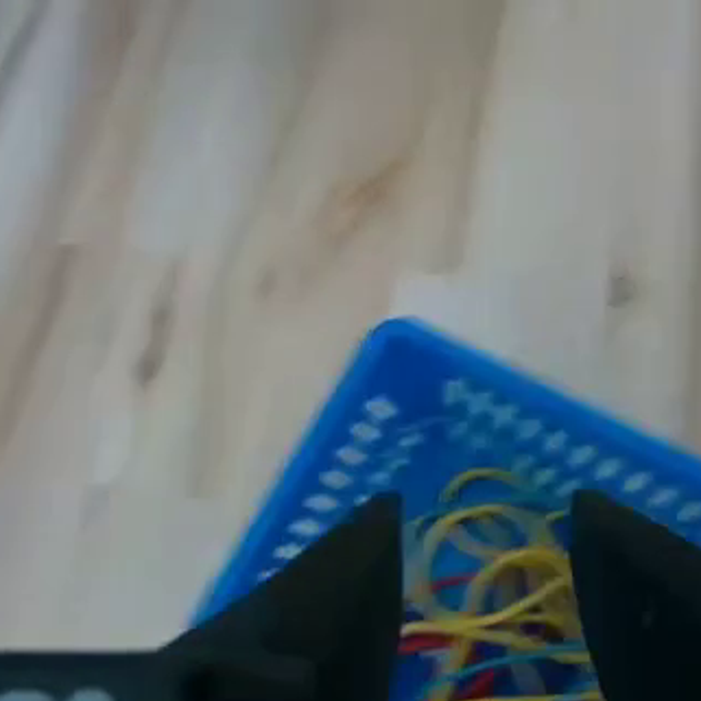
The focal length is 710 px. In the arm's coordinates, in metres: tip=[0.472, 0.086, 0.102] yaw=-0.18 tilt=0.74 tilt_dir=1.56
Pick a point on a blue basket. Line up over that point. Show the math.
Blue basket: at (435, 413)
Spot straight below the gripper: (517, 591)
Error right in the picture: about -0.020 m
Error up in the picture: about 0.046 m
Picture right, in the arm's axes = (cos(yaw), sin(yaw)) = (cos(-0.18), sin(-0.18)) = (0.984, -0.179)
Picture up, in the arm's axes = (-sin(yaw), cos(yaw)) = (0.179, 0.984)
Move = error right * picture right + error up * picture up = -0.020 * (0.984, -0.179) + 0.046 * (0.179, 0.984) = (-0.011, 0.049) m
Target = tip + move = (0.472, 0.086) + (-0.011, 0.049) = (0.461, 0.135) m
Length of the move = sqrt((-0.011)^2 + 0.049^2) = 0.050 m
Lined up before the move (within 0.02 m)? 0.050 >= 0.02, so no
